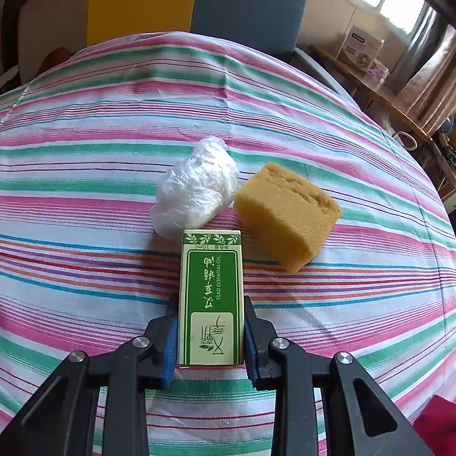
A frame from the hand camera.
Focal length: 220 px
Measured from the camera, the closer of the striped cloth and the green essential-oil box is the green essential-oil box.
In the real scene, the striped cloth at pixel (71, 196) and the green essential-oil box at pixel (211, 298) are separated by 13.6 centimetres, point to point.
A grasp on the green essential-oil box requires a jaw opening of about 3.1 centimetres.
